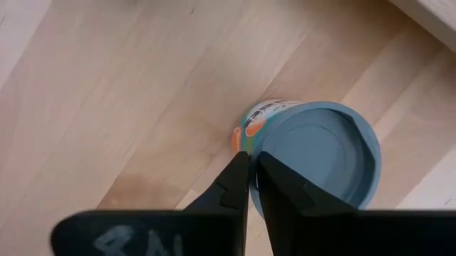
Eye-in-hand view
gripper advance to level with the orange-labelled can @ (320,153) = 0.012 m
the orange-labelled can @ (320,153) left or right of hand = right
